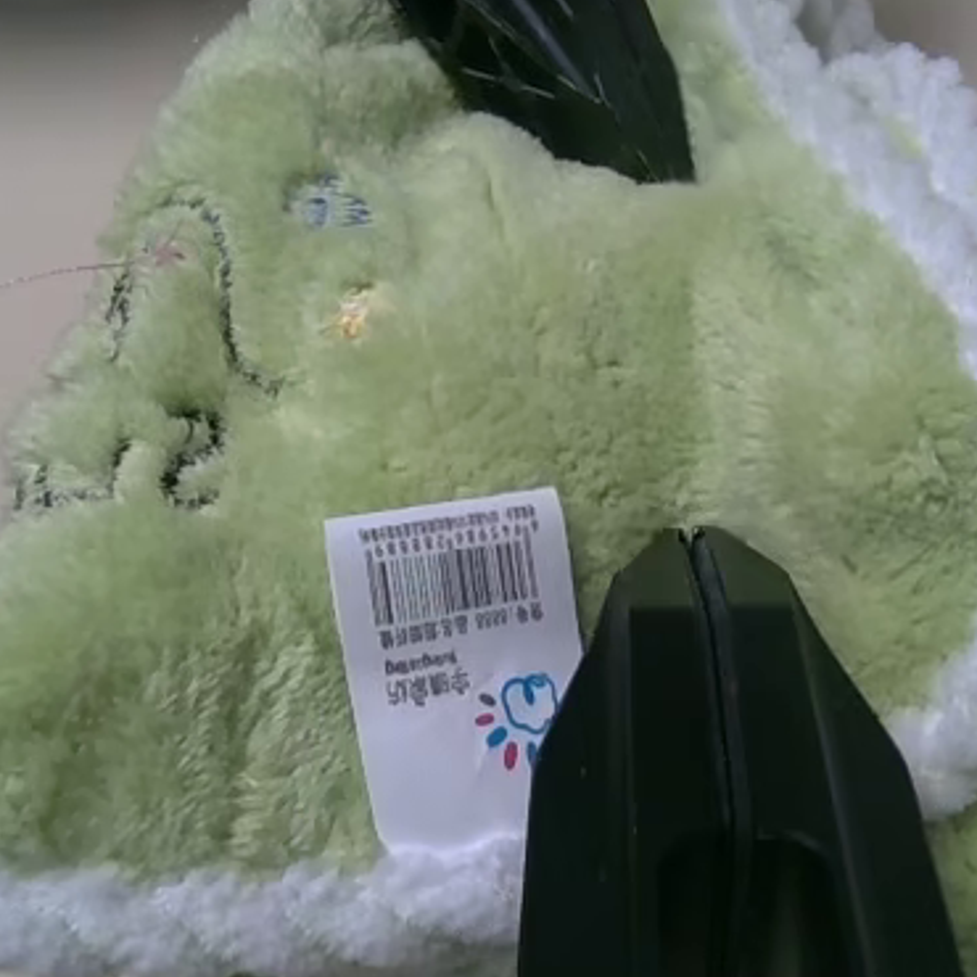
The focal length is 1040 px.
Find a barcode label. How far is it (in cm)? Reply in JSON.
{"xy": [450, 603], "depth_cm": 11.8}
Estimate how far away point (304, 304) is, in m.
0.131
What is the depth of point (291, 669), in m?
0.116
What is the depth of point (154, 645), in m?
0.110
